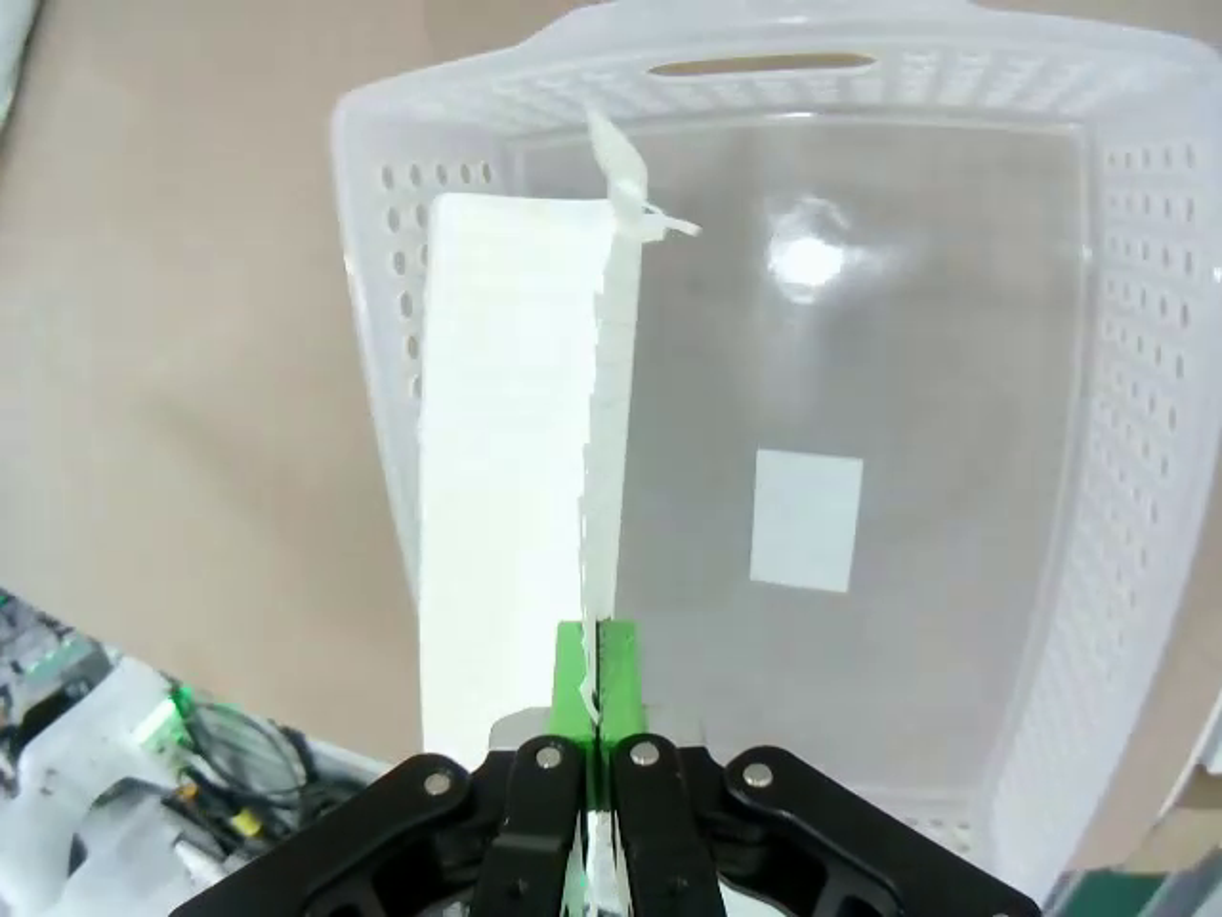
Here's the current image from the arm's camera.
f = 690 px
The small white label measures 36mm across.
